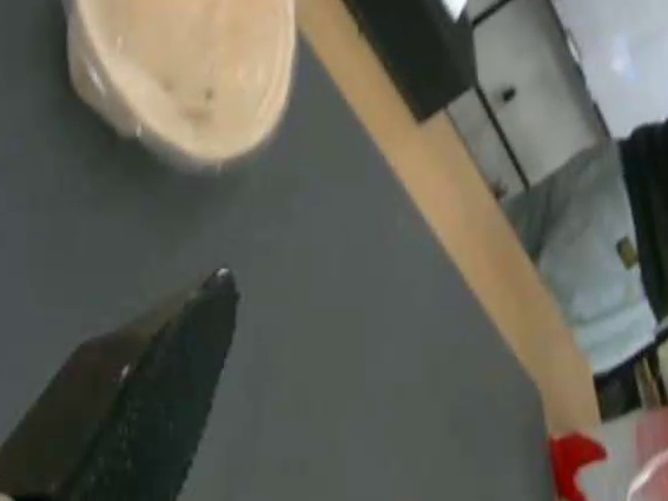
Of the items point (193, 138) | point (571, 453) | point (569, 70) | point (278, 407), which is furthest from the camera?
point (569, 70)

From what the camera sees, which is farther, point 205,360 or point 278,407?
point 278,407

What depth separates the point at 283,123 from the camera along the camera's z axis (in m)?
0.515

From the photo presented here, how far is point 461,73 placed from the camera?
2.364 ft

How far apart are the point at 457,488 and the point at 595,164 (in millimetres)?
875

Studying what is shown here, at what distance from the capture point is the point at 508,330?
2.791 feet

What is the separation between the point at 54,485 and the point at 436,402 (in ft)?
1.769

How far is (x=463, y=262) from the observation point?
78.4 centimetres

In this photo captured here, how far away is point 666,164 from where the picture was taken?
114.1cm

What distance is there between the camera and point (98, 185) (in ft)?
1.121

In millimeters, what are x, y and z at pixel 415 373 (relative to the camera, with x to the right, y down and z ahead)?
(81, 91, 573)

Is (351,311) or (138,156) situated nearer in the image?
(138,156)

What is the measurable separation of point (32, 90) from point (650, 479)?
658mm

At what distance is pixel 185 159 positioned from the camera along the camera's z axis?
31.0cm

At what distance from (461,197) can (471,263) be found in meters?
0.090

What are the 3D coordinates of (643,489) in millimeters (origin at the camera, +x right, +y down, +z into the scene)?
(355, 208, 629)

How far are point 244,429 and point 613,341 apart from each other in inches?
43.78

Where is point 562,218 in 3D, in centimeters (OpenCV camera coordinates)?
(50.9, -5.1, 123.4)

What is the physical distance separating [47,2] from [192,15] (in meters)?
0.082

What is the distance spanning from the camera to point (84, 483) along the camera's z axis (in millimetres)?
77

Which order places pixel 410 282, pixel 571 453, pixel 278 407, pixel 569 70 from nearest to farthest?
pixel 278 407
pixel 410 282
pixel 571 453
pixel 569 70

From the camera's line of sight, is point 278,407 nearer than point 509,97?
Yes

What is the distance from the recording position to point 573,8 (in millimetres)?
2702
